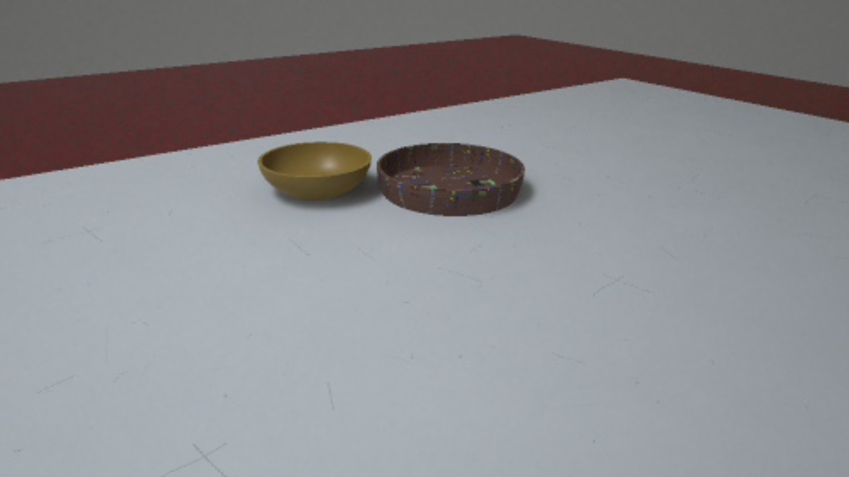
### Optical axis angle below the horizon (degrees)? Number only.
26

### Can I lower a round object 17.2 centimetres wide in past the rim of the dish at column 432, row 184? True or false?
false

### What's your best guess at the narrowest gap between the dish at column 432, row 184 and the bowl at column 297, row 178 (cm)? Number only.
0.5

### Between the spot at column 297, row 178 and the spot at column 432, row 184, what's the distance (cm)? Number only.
12.0

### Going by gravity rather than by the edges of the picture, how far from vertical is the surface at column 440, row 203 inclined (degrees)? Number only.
11

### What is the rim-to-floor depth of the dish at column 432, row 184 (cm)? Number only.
2.0

